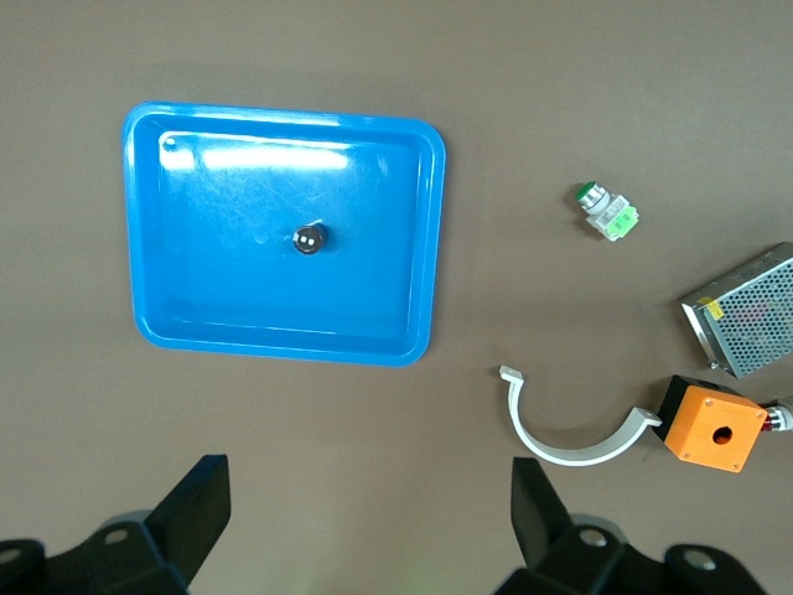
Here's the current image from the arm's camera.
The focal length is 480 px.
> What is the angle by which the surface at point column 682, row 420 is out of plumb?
roughly 5 deg
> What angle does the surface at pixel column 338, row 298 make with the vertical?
roughly 90 deg
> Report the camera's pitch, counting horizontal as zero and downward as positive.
roughly 76 deg
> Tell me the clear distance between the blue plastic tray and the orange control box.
roughly 28 cm
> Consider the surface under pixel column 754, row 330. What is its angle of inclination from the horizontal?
roughly 1 deg
